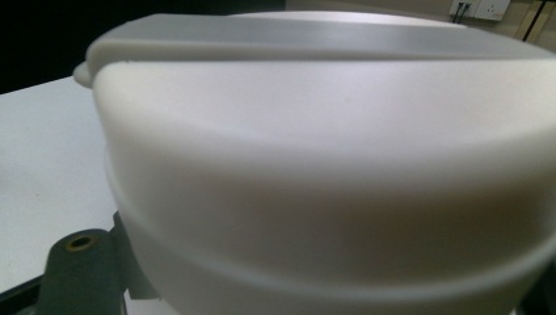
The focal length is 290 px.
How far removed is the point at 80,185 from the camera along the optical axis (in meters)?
0.215

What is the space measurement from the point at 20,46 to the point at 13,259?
1.841 ft

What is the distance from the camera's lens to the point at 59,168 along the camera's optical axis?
0.229 m

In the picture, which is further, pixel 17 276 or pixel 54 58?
pixel 54 58

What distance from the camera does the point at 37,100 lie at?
12.75 inches

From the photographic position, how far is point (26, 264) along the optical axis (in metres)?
0.164

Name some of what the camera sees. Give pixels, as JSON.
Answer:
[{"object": "lid", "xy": [328, 163]}]

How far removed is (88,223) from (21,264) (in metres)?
0.037

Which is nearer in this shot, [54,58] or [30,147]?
[30,147]

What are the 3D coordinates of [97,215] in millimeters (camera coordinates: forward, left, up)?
(193, 122, -39)

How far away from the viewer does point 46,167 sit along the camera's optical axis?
23.0 cm

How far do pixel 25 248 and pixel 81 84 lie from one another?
0.257 meters

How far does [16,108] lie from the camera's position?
30.8cm

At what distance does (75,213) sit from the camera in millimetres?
194

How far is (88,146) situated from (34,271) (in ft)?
0.412

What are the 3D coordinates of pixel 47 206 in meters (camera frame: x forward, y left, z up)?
(0.198, 0.160, -0.034)

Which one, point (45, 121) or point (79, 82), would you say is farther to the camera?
point (79, 82)

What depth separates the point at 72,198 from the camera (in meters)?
0.204
